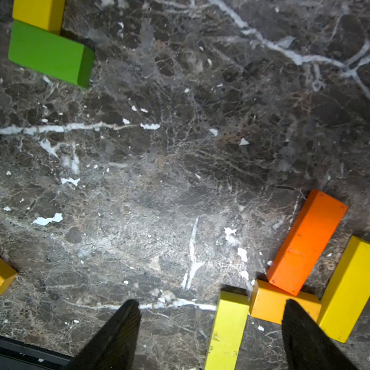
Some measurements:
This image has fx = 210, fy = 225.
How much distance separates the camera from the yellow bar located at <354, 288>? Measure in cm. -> 16.9 cm
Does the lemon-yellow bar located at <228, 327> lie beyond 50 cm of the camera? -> No
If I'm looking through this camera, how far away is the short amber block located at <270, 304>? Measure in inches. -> 7.2 in
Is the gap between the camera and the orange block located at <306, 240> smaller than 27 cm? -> Yes
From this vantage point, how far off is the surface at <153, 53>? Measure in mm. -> 186 mm
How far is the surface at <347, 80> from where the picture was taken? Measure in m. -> 0.163 m
